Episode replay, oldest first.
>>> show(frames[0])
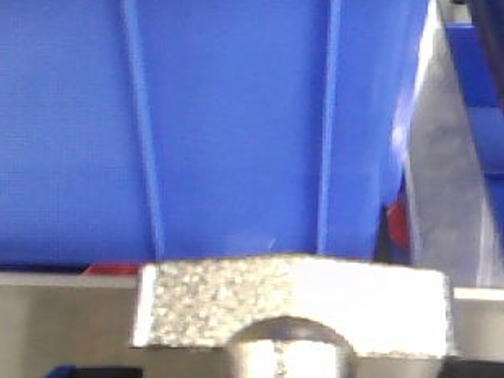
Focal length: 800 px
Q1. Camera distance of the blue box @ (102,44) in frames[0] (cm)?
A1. 27.8 centimeters

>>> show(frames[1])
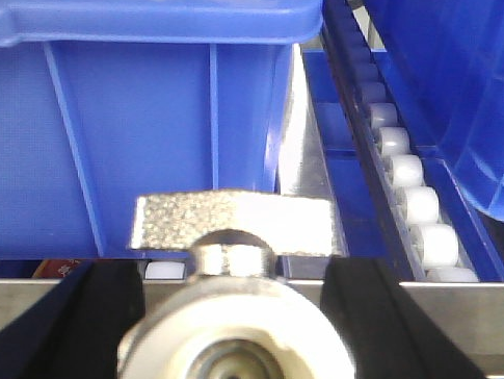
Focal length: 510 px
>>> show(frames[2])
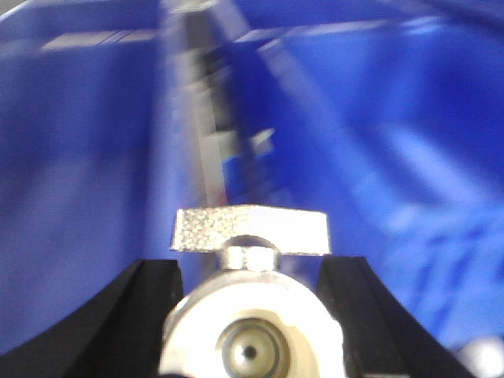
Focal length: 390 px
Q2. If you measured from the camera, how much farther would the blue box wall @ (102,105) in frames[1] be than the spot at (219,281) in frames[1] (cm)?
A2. 13.7 centimeters

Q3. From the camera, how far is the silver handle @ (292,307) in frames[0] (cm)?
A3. 10.0 centimeters

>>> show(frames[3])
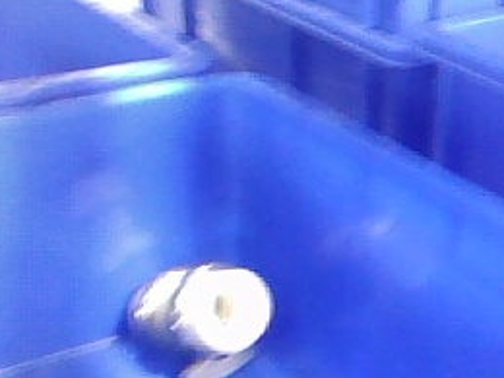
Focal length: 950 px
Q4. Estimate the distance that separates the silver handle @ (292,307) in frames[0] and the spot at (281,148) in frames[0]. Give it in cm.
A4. 20.7 centimeters

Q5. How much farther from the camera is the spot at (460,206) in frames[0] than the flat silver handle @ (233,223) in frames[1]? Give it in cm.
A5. 24.9 centimeters

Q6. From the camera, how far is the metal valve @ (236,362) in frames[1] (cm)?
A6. 9.0 centimeters

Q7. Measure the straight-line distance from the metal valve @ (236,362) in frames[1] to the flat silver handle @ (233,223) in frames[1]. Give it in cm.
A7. 3.0 centimeters

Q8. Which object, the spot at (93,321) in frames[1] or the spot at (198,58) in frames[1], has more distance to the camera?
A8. the spot at (198,58) in frames[1]

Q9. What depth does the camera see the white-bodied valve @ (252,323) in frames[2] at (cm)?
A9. 9.1 centimeters

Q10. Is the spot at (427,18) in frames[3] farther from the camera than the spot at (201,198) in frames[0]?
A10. yep

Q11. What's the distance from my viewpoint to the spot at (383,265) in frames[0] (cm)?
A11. 10.6 centimeters

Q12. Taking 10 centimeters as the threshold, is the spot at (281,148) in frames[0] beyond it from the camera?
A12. yep

